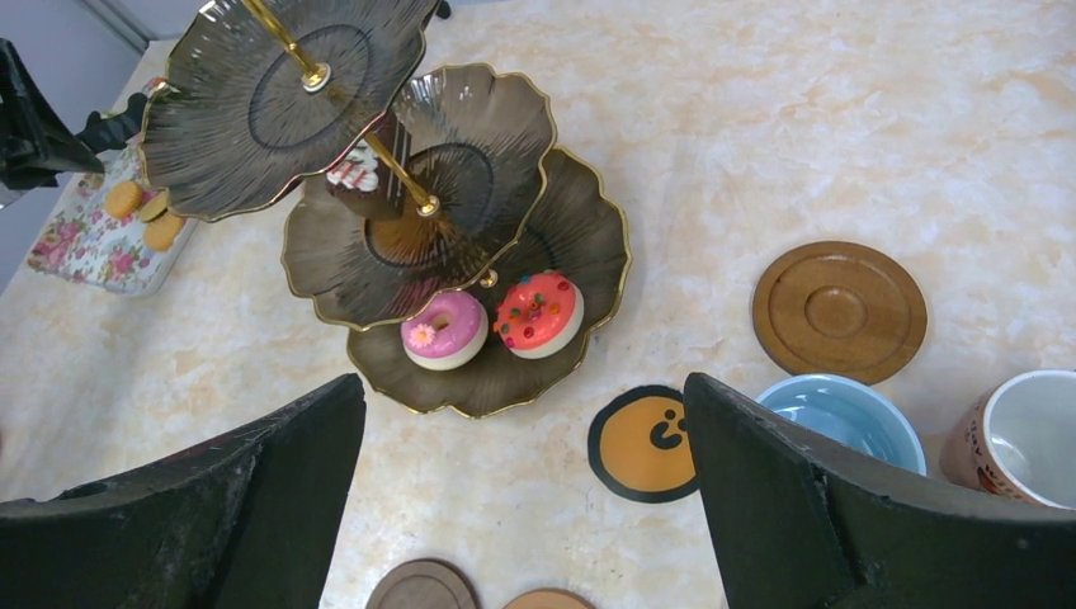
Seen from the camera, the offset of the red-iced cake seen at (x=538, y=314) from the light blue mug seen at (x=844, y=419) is 18.7 cm left, 6.4 cm up and 6.8 cm forward.
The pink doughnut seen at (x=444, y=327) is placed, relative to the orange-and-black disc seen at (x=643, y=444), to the left in this shot.
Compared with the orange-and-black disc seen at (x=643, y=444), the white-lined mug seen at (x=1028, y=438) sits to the right in the photo.
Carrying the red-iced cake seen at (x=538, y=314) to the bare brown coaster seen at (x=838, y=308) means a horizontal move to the right in the frame.
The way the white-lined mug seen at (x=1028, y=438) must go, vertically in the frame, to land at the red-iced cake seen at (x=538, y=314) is up.
